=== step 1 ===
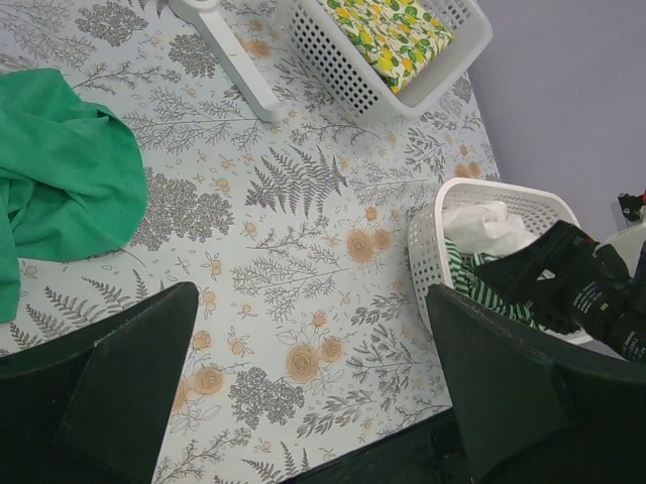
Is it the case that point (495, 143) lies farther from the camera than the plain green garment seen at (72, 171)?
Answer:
Yes
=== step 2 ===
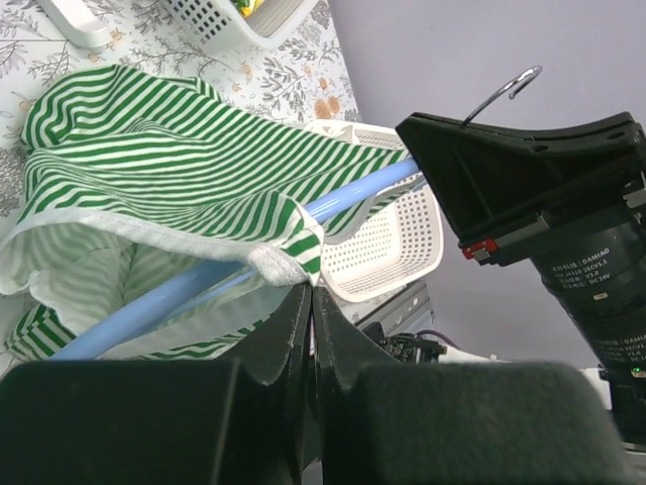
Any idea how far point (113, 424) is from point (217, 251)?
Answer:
12.2 cm
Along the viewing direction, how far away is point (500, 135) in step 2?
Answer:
22.4 cm
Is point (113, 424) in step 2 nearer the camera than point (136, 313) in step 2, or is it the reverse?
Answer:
Point (113, 424) in step 2
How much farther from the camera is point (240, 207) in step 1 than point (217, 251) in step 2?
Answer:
30.7 cm
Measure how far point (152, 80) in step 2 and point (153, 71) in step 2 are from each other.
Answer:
7.4 cm
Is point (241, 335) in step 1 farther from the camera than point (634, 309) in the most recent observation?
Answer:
Yes
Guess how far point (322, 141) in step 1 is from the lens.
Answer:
54.7 cm
